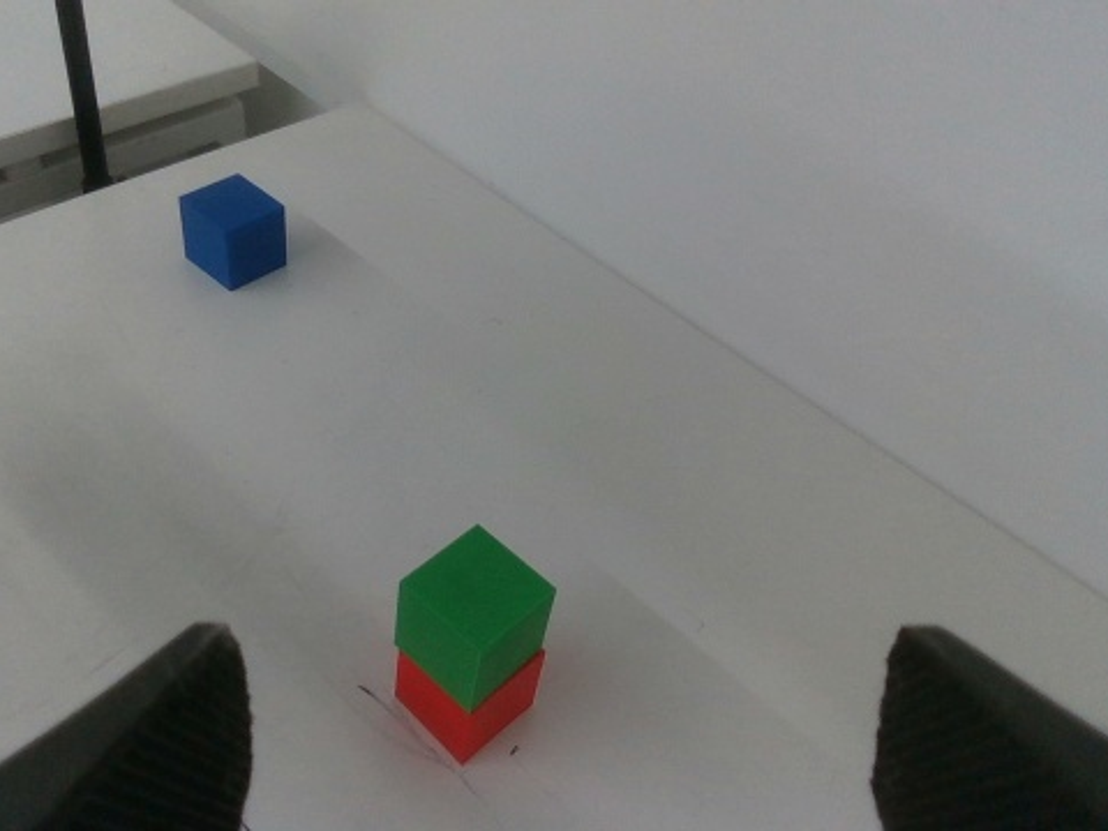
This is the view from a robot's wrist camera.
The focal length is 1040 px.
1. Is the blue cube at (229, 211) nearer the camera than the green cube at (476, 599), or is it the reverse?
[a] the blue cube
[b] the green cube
b
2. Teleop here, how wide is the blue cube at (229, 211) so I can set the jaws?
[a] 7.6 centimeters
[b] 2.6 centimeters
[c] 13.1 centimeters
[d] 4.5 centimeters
a
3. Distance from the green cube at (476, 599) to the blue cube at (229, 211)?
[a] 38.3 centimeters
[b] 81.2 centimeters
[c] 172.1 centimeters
a
